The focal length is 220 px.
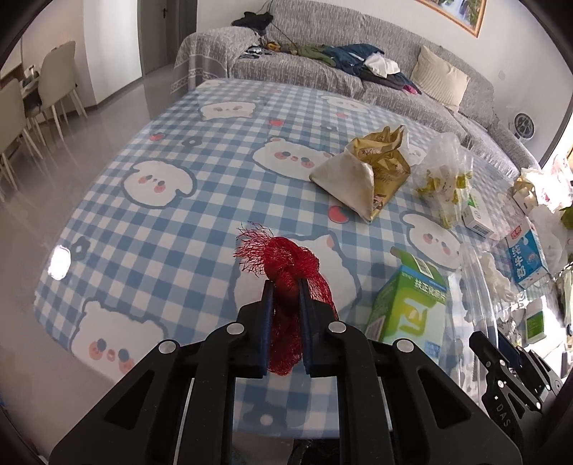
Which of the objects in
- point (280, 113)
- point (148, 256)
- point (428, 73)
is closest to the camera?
point (148, 256)

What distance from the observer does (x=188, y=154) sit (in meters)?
0.250

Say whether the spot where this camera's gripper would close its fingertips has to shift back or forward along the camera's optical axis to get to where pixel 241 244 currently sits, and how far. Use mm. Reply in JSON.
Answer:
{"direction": "forward", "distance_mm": 57}

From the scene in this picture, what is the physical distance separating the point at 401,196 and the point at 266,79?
35.81 inches

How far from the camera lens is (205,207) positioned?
20.6 cm

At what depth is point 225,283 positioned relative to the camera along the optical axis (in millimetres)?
166

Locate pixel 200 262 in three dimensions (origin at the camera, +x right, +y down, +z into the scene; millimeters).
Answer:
(-70, 23, 173)

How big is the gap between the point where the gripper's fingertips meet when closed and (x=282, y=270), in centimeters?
2.3

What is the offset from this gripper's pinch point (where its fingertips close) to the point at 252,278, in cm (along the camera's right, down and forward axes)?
(-2.5, 0.0, 4.1)

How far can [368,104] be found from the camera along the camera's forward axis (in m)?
0.446

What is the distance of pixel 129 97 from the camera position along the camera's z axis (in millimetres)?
1635

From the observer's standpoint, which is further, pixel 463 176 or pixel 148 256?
pixel 463 176

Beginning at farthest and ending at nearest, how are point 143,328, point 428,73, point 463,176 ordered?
point 428,73 → point 463,176 → point 143,328

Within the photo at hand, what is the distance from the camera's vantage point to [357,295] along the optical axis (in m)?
0.174

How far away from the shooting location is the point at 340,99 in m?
0.434

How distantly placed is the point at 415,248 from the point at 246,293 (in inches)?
7.17

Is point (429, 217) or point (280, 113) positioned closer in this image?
point (429, 217)

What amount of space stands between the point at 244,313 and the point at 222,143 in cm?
24.7

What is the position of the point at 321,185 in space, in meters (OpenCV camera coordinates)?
(0.039, -0.052, 0.227)

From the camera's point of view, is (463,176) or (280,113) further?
(280,113)

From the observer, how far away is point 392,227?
0.730ft

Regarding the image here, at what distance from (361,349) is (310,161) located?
0.797 ft

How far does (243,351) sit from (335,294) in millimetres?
120

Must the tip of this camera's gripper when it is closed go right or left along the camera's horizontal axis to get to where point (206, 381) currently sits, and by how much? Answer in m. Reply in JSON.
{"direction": "left", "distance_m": 0.022}

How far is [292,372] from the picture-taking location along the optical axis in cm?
13.4

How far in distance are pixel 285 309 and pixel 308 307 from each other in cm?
2.6

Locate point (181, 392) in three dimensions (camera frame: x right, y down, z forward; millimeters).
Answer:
(-34, 52, 53)
